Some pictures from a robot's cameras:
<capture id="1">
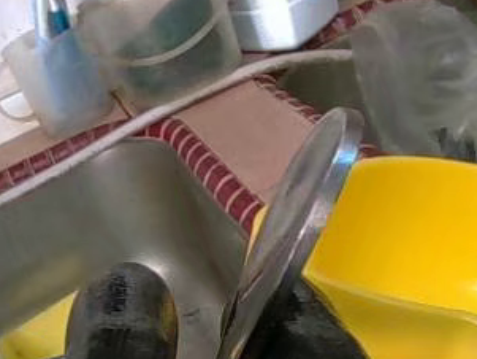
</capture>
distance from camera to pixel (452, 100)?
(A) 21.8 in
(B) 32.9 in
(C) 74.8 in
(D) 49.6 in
A
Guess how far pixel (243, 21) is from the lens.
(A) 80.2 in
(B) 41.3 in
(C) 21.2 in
C
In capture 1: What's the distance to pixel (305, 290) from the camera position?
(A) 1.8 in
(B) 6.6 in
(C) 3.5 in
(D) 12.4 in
C
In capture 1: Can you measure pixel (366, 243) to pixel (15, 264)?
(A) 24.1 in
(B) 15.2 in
B
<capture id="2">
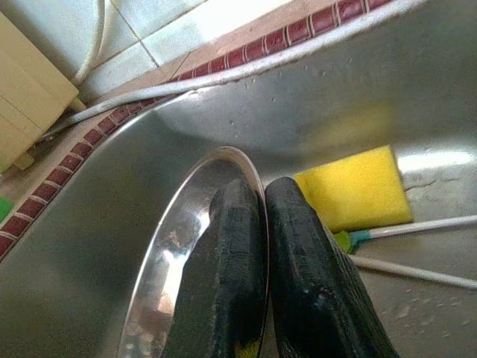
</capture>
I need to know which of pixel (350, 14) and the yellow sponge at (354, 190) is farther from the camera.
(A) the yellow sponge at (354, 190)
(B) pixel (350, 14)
A
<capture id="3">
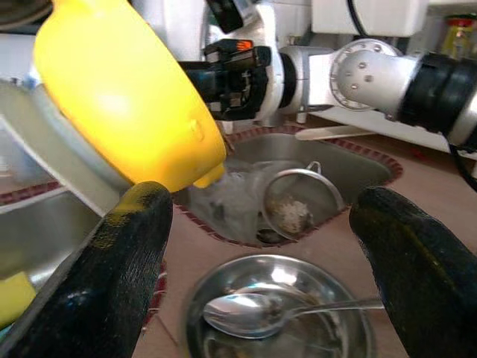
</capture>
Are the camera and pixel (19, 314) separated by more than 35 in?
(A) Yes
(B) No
B
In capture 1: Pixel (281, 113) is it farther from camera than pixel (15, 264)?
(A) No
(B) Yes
A
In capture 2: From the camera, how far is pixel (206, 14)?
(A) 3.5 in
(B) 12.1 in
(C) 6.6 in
B
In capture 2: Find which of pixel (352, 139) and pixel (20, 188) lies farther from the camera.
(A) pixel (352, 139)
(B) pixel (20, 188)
B
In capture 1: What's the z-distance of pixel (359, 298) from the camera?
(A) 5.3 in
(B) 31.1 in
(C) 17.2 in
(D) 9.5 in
A
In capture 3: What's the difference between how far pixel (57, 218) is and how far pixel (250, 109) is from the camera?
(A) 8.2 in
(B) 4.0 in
A
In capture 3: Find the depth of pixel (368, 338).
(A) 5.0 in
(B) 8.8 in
B
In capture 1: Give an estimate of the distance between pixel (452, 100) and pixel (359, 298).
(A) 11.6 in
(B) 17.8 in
B
